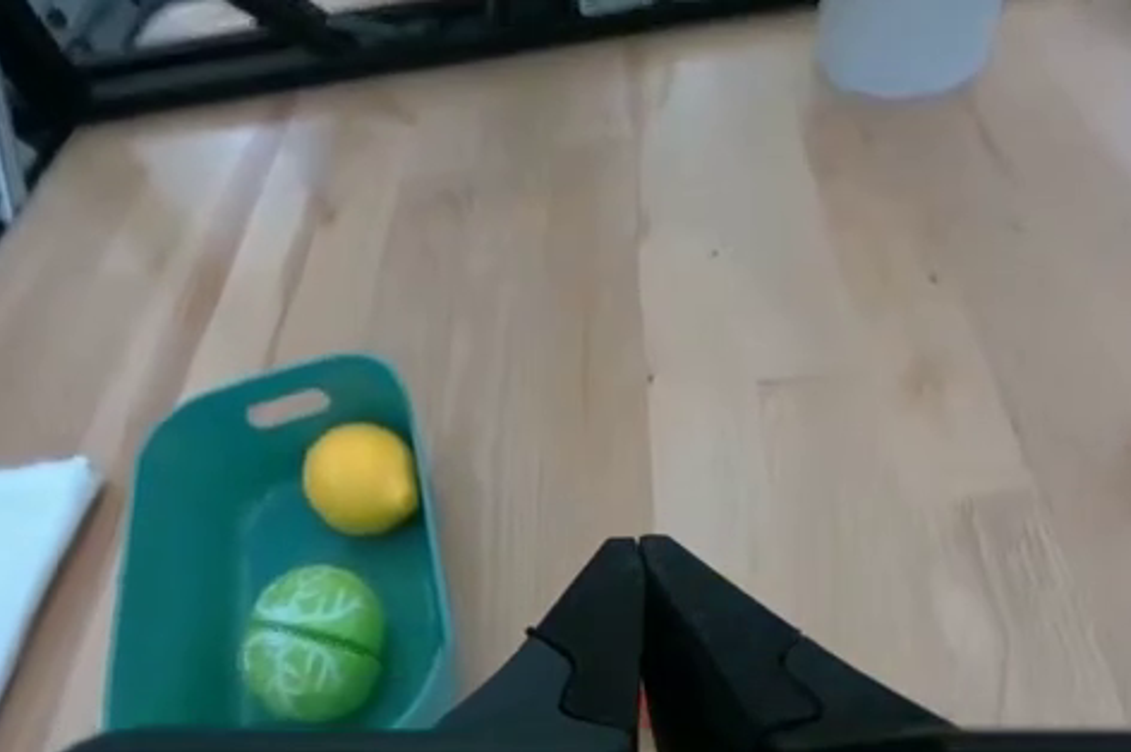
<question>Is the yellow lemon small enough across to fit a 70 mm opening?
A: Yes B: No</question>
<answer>A</answer>
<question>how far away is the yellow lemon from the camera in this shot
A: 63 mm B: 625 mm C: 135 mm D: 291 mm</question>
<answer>D</answer>
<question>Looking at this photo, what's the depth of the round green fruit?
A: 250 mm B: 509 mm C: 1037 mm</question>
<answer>A</answer>
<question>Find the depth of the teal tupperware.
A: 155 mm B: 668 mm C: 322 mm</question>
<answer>C</answer>
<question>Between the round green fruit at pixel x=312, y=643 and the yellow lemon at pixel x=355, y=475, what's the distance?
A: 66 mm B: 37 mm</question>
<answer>A</answer>
